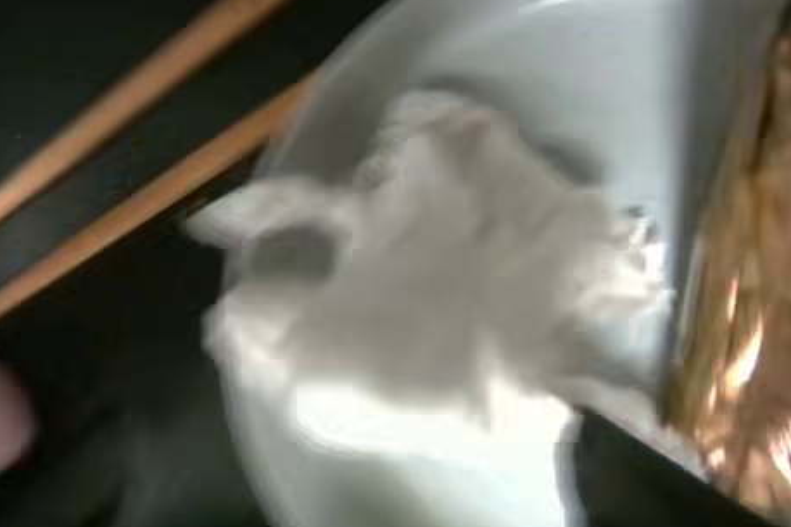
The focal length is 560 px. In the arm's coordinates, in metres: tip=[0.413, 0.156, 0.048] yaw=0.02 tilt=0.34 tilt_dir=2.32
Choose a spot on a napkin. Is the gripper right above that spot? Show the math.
Napkin: pixel (439, 282)
Going straight down, the gripper lands at: (391, 332)
Offset right in the image ≈ 0.011 m
Offset up in the image ≈ 0.013 m
Image right, in the arm's axes = (cos(yaw), sin(yaw)) = (cos(0.02), sin(0.02)) = (1.000, 0.020)
Image up, in the arm's axes = (-sin(yaw), cos(yaw)) = (-0.020, 1.000)
Move = offset right * image right + offset up * image up = 0.011 * (1.000, 0.020) + 0.013 * (-0.020, 1.000) = (0.011, 0.013) m
Target = tip + move = (0.413, 0.156) + (0.011, 0.013) = (0.424, 0.169) m
Length of the move = sqrt(0.011^2 + 0.013^2) = 0.017 m
Lined up (within 0.02 m)? 0.017 < 0.02, so yes
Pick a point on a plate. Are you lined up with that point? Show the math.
Plate: pixel (577, 21)
Going straight down, the gripper lands at: (391, 332)
Offset right in the image ≈ 0.037 m
Offset up in the image ≈ 0.072 m
Image right, in the arm's axes = (cos(yaw), sin(yaw)) = (cos(0.02), sin(0.02)) = (1.000, 0.020)
Image up, in the arm's axes = (-sin(yaw), cos(yaw)) = (-0.020, 1.000)
Move = offset right * image right + offset up * image up = 0.037 * (1.000, 0.020) + 0.072 * (-0.020, 1.000) = (0.036, 0.073) m
Target = tip + move = (0.413, 0.156) + (0.036, 0.073) = (0.449, 0.229) m
Length of the move = sqrt(0.036^2 + 0.073^2) = 0.081 m
Lined up (within 0.02 m)? 0.081 >= 0.02, so no
